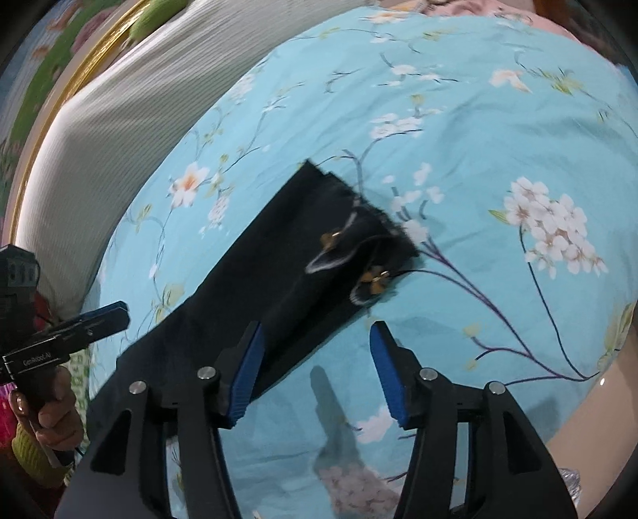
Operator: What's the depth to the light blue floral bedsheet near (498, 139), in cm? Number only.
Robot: 14.1
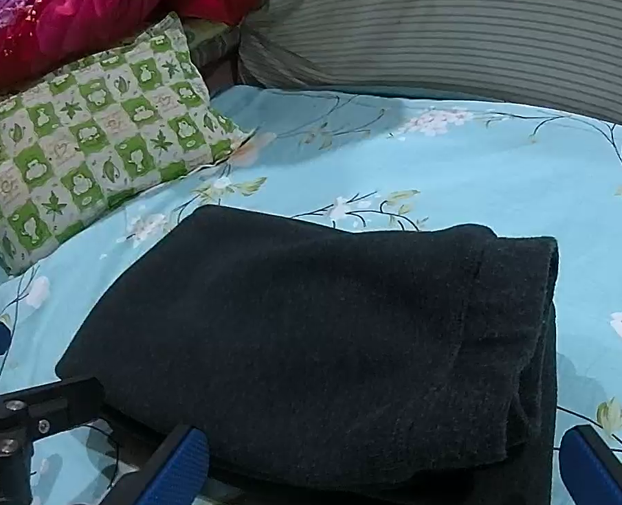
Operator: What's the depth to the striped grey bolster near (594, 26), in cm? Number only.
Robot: 29.7
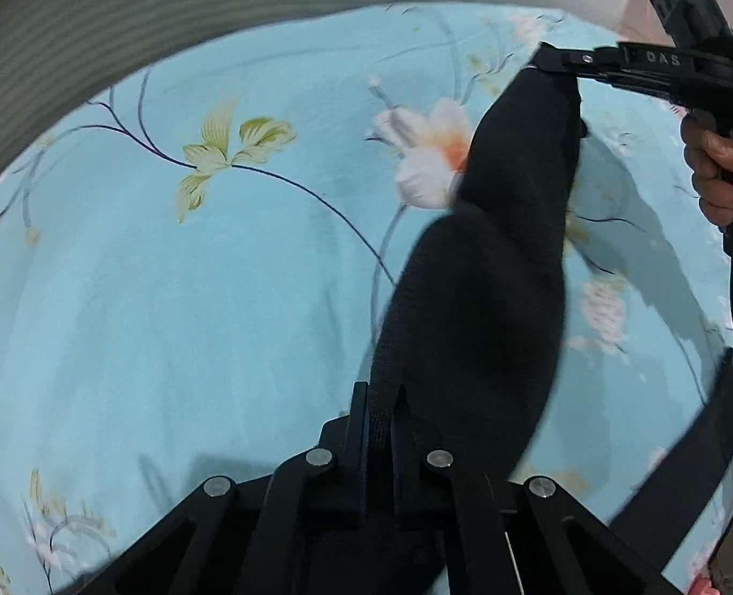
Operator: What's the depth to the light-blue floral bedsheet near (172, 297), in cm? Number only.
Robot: 15.3
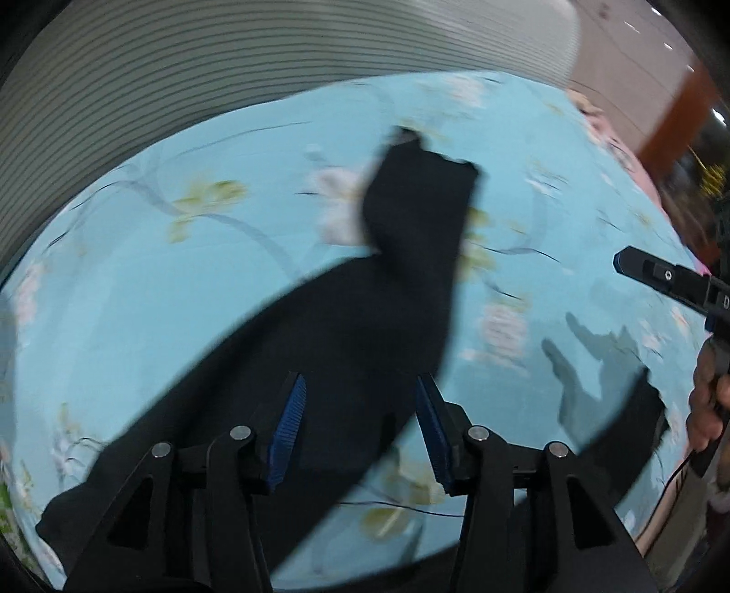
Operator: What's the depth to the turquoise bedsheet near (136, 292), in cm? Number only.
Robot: 16.1
